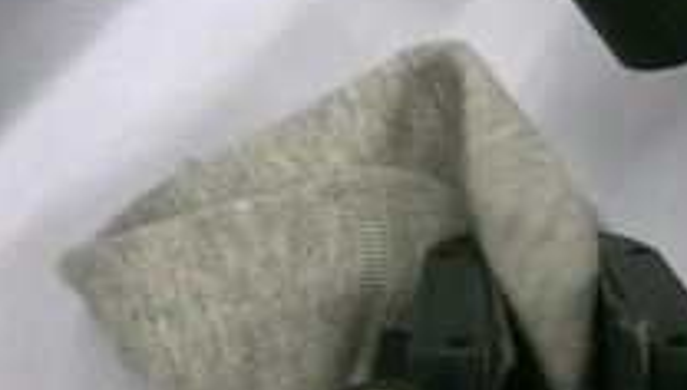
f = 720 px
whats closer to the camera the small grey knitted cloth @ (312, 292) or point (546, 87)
small grey knitted cloth @ (312, 292)

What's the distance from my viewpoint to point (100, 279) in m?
0.096

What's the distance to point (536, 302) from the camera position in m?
0.082

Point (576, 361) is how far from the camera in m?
0.081

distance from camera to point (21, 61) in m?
0.139

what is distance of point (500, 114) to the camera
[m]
0.092

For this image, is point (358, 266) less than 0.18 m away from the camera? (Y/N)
Y.

